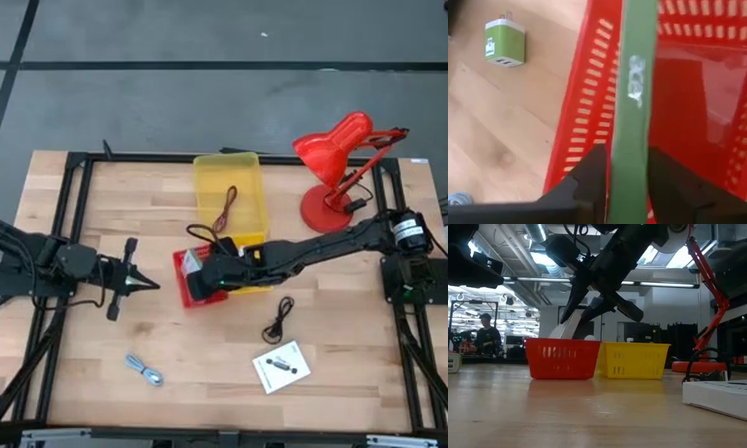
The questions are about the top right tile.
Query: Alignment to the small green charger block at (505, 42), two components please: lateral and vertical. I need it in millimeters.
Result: left: 112 mm, up: 41 mm
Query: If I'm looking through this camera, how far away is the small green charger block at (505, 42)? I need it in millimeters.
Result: 242 mm
